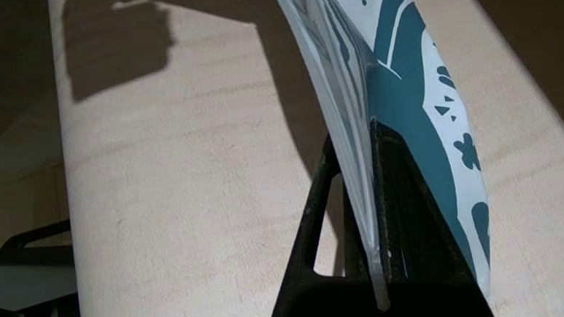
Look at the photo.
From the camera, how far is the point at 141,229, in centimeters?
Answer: It's roughly 19.4 cm from the lens.
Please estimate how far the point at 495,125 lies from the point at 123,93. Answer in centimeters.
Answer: It's about 16.9 cm.
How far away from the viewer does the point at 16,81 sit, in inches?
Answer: It's 54.9 in away.
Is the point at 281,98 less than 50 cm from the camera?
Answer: yep
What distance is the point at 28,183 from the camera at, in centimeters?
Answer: 121.6 cm or so.
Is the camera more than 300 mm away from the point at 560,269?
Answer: nope
